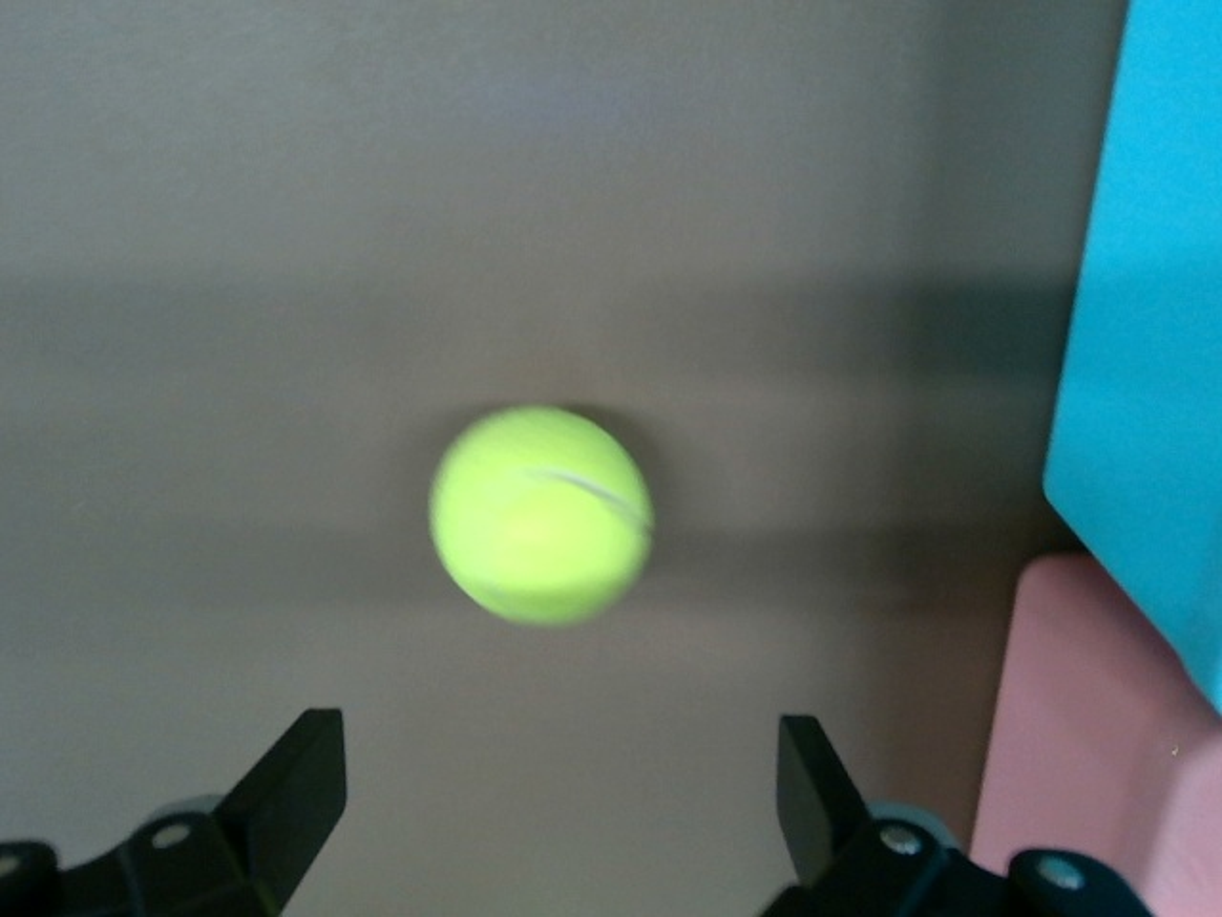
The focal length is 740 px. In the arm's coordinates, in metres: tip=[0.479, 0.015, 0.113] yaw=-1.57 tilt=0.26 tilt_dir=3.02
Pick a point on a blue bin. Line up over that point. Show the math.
Blue bin: at (1156, 344)
Going straight down, the gripper lands at: (583, 583)
Offset right in the picture ≈ 0.152 m
Offset up in the picture ≈ 0.072 m
Picture right, in the arm's axes = (cos(yaw), sin(yaw)) = (cos(-1.57), sin(-1.57)) = (0.001, -1.000)
Picture up, in the arm's axes = (-sin(yaw), cos(yaw)) = (1.000, 0.001)
Move = offset right * picture right + offset up * picture up = 0.152 * (0.001, -1.000) + 0.072 * (1.000, 0.001) = (0.072, -0.152) m
Goal = tip + move = (0.479, 0.015) + (0.072, -0.152) = (0.551, -0.137) m
Length of the move = sqrt(0.072^2 + (-0.152)^2) = 0.168 m
Lined up already (within 0.02 m)? 0.168 >= 0.02, so no
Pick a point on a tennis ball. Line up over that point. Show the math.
Tennis ball: at (545, 512)
Going straight down, the gripper lands at: (583, 583)
Offset right in the picture ≈ -0.011 m
Offset up in the picture ≈ 0.022 m
Picture right, in the arm's axes = (cos(yaw), sin(yaw)) = (cos(-1.57), sin(-1.57)) = (0.001, -1.000)
Picture up, in the arm's axes = (-sin(yaw), cos(yaw)) = (1.000, 0.001)
Move = offset right * picture right + offset up * picture up = -0.011 * (0.001, -1.000) + 0.022 * (1.000, 0.001) = (0.022, 0.011) m
Goal = tip + move = (0.479, 0.015) + (0.022, 0.011) = (0.501, 0.026) m
Length of the move = sqrt(0.022^2 + 0.011^2) = 0.025 m
Lined up already (within 0.02 m)? 0.025 >= 0.02, so no
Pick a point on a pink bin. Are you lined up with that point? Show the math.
Pink bin: at (1089, 767)
Going straight down, the gripper lands at: (583, 583)
Offset right in the picture ≈ 0.154 m
Offset up in the picture ≈ -0.055 m
Picture right, in the arm's axes = (cos(yaw), sin(yaw)) = (cos(-1.57), sin(-1.57)) = (0.001, -1.000)
Picture up, in the arm's axes = (-sin(yaw), cos(yaw)) = (1.000, 0.001)
Move = offset right * picture right + offset up * picture up = 0.154 * (0.001, -1.000) + (-0.055) * (1.000, 0.001) = (-0.055, -0.154) m
Goal = tip + move = (0.479, 0.015) + (-0.055, -0.154) = (0.424, -0.139) m
Length of the move = sqrt((-0.055)^2 + (-0.154)^2) = 0.164 m
Lined up (within 0.02 m)? 0.164 >= 0.02, so no
